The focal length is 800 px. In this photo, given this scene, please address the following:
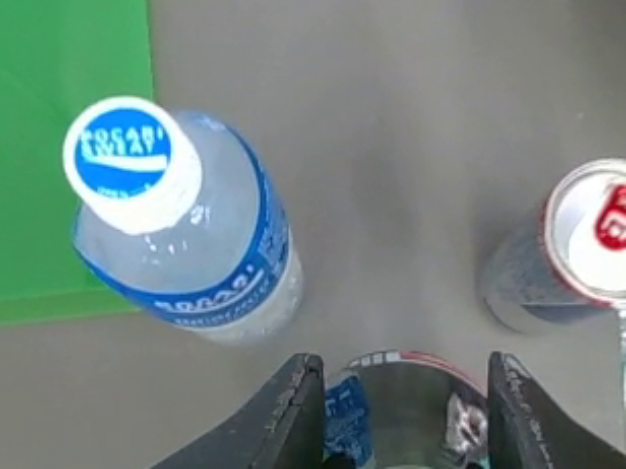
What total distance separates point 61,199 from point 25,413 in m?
0.106

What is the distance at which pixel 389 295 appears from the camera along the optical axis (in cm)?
40.1

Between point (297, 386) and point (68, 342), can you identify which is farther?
point (68, 342)

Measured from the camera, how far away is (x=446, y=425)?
13.2 cm

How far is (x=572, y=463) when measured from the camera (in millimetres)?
88

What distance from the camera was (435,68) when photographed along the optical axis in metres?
0.426

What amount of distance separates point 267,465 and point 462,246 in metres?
0.323

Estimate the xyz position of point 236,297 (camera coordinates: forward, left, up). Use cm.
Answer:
(26.5, 2.4, -2.1)

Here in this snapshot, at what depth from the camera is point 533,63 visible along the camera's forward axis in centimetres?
42.4

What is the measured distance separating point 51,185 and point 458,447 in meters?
0.333

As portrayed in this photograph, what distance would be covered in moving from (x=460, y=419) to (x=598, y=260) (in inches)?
6.07

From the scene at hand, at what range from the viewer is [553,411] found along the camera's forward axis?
109mm

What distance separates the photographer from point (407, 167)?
16.32 inches

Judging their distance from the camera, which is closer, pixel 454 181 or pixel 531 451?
pixel 531 451

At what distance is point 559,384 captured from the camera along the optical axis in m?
0.388

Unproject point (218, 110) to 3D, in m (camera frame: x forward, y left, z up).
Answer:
(0.424, 0.048, 0.064)

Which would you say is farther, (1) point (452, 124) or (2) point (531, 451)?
(1) point (452, 124)

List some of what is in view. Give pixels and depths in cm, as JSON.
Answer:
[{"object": "can", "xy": [592, 242], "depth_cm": 26.9}]
